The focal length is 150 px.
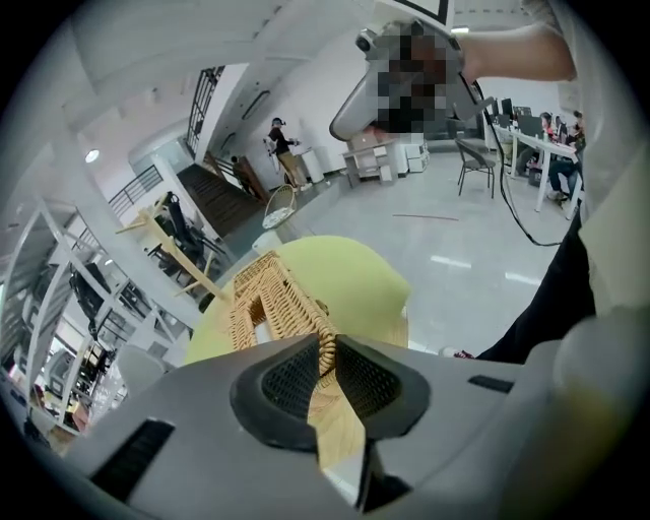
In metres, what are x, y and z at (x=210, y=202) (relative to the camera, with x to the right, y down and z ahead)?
(-3.062, -1.488, 3.352)

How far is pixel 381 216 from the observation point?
5.953ft

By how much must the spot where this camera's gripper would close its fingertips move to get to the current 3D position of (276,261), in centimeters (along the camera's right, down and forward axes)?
(-10.8, -4.8, 18.6)

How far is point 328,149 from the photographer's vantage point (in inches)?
116.37

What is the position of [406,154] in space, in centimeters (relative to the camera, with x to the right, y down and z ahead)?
(150.8, -197.1, 238.4)

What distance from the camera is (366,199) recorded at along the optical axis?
92.04 inches

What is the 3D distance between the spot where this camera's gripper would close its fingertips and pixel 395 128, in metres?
0.215

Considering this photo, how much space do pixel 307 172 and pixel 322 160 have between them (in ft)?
1.491

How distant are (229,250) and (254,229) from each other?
1.747 feet

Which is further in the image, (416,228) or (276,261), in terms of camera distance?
(416,228)

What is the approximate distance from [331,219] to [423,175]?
6.329 ft

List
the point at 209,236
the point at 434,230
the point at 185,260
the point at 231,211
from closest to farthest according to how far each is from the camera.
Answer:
the point at 185,260 → the point at 434,230 → the point at 209,236 → the point at 231,211

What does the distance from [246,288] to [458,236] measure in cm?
163.2

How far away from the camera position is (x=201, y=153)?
3.485 m

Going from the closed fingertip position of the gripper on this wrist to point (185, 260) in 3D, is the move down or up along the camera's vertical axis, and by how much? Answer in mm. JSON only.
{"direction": "up", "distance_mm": 50}

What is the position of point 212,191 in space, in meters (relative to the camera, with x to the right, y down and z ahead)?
(-3.234, -1.918, 3.560)

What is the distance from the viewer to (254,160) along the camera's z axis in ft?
13.934

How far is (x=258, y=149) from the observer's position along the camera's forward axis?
3.805 metres

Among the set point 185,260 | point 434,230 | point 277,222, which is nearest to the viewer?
point 185,260

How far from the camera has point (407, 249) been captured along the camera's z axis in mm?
1289

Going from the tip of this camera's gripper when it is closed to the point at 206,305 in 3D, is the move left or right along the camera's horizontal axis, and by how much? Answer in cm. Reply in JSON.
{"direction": "left", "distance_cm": 135.6}

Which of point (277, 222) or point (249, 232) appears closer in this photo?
point (277, 222)

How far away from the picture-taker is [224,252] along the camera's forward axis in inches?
84.22

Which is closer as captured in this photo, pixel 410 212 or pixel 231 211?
pixel 410 212

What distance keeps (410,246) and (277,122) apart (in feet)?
10.290

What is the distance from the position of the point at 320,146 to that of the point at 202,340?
150.43 inches

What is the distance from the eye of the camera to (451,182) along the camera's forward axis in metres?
1.829
